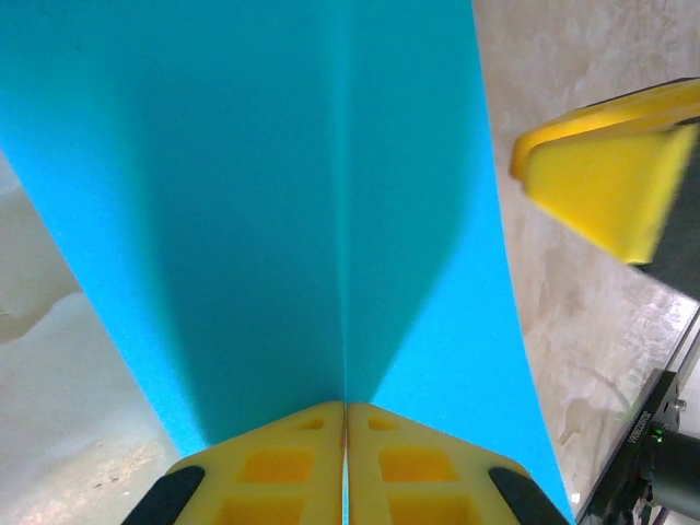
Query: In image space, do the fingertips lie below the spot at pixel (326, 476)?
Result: no
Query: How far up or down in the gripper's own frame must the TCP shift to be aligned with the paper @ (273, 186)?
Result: up 3.8 cm
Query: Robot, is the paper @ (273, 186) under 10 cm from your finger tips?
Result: yes
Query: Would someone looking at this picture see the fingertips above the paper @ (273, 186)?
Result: no
